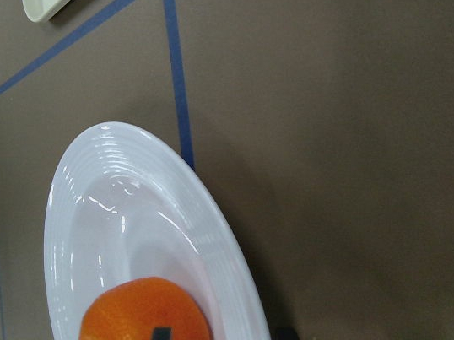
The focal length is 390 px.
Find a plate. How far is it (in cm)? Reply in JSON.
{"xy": [132, 215], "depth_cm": 24.4}
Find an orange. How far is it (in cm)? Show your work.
Location: (141, 305)
Edges: (89, 308), (198, 308)
Apparent size = 198 - 89 = 109 px
Actual size ≈ 5.4 cm
Distance from the camera = focal length * actual size / apparent size = 390 * 5.4 / 109 = 19.3 cm
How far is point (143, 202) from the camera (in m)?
0.234
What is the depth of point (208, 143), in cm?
21.6
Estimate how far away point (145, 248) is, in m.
0.237
